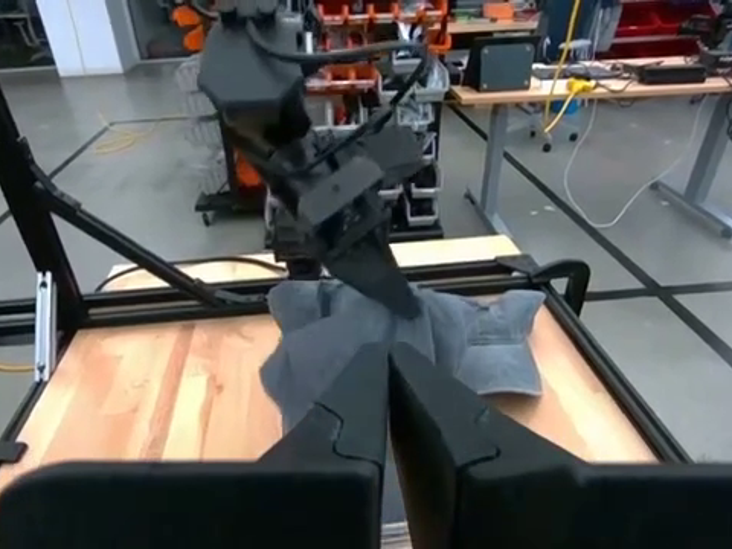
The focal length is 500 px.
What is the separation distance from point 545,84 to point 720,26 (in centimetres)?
126.4

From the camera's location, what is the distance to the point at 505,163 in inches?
143.27

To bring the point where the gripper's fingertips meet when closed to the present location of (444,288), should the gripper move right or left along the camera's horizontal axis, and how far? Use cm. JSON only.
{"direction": "right", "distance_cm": 11.9}

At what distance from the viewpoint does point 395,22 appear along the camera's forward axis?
2.072m

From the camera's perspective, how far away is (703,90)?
2261 mm

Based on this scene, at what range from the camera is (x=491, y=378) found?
1.921 ft

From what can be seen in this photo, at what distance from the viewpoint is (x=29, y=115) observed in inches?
191.63

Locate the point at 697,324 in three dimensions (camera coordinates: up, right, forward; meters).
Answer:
(-0.203, 1.353, 2.086)

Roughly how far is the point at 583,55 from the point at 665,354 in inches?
95.14

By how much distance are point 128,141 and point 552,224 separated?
3493 mm

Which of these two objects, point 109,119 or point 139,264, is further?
point 109,119

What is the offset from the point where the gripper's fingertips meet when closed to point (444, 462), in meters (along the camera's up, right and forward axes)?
(-0.005, 0.007, -0.045)

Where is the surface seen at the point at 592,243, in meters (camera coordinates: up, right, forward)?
(0.165, 1.186, 2.659)

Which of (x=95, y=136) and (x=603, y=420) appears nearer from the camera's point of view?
(x=603, y=420)

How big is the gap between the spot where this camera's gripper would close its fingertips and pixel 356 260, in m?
0.242

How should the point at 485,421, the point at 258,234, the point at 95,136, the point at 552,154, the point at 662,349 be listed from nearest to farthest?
the point at 485,421 → the point at 662,349 → the point at 258,234 → the point at 552,154 → the point at 95,136

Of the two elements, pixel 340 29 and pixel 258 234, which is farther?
pixel 258 234

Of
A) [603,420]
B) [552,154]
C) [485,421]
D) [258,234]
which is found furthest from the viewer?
[552,154]

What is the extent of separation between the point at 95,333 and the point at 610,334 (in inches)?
75.31

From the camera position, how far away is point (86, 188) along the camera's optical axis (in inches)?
129.17

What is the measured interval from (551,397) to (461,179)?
2.884 metres

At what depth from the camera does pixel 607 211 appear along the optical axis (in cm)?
296.7

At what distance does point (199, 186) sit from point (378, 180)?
318.5cm

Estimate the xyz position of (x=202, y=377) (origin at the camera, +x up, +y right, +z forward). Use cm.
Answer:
(-13.9, -22.1, 64.6)

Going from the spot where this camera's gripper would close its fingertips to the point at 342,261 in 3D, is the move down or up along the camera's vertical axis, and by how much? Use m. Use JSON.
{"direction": "up", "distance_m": 0.028}

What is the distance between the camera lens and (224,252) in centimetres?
250.0

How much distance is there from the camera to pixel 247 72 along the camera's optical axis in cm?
29.6
